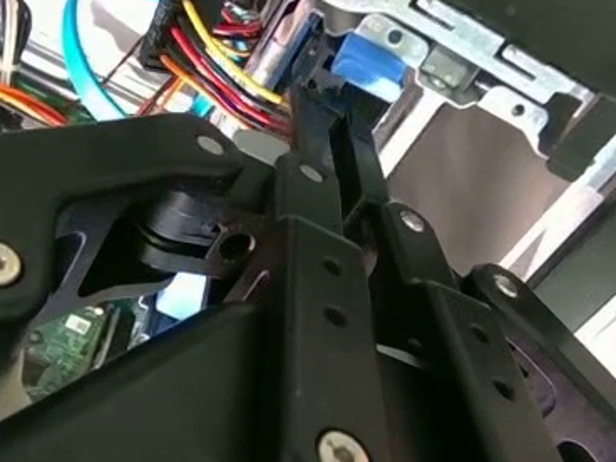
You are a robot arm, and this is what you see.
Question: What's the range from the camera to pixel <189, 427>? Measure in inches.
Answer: 2.7 inches

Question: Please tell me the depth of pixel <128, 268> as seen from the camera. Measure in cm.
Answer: 11.2 centimetres

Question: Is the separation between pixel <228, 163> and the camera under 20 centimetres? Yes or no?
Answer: Yes

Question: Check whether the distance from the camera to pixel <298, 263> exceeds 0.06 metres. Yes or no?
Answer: Yes

